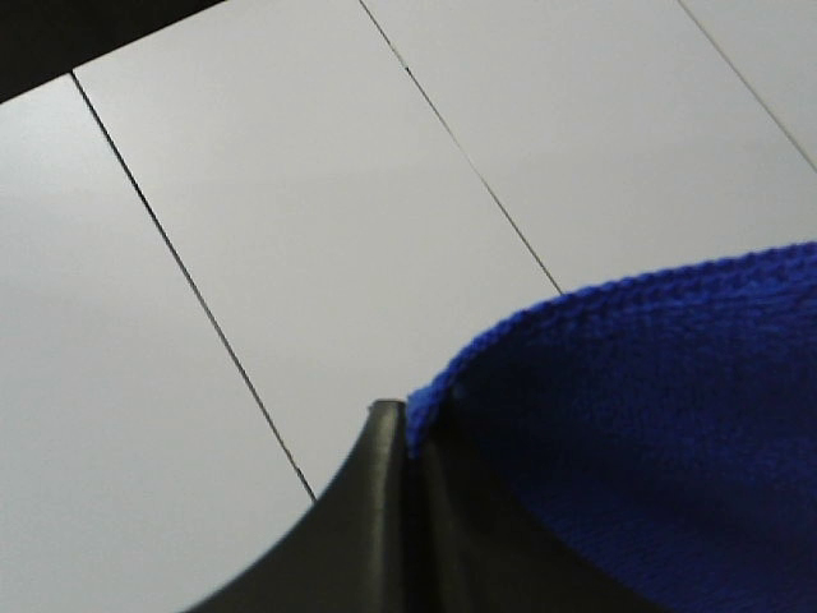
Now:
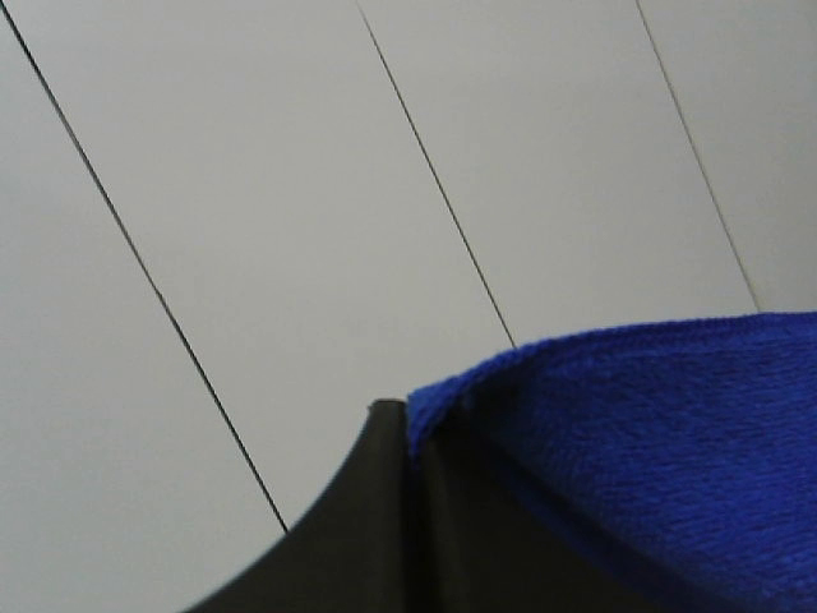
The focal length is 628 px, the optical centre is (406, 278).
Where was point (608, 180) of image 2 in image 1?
[734, 240]
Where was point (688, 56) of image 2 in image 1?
[797, 101]
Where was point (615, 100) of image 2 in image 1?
[723, 156]
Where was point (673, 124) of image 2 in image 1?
[798, 172]
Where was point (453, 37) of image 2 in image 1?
[532, 123]
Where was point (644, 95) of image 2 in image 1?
[755, 146]
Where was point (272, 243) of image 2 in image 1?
[370, 346]
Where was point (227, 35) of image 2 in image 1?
[313, 155]
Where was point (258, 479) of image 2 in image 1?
out of view
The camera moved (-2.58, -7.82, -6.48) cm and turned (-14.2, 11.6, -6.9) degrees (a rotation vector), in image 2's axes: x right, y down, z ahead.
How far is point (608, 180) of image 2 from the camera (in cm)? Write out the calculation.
Same point in image 1: (734, 240)
Lens distortion: small
Corrected for the turn = (734, 240) rotated by (14.2, -11.6, 6.9) degrees = (606, 119)
Disparity in y = 119 - 180 = -61 px
Pixels from centre = 119 - 278 = -159 px
Depth = (focal length * move down - pixels from centre * move ahead) / disparity = (628 * (-7.82) - (-159) * (-6.48)) / (-61) = (-4910.96 - 1030.32) / (-61) = -5941.28 / (-61) = 97.4 cm
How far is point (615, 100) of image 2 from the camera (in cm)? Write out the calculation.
Same point in image 1: (723, 156)
Lens distortion: small
Corrected for the turn = (723, 156) rotated by (14.2, -11.6, 6.9) degrees = (614, 33)
Disparity in y = 33 - 100 = -67 px
Pixels from centre = 33 - 278 = -245 px
Depth = (focal length * move down - pixels from centre * move ahead) / disparity = (628 * (-7.82) - (-245) * (-6.48)) / (-67) = (-4910.96 - 1587.6) / (-67) = -6498.56 / (-67) = 97.0 cm
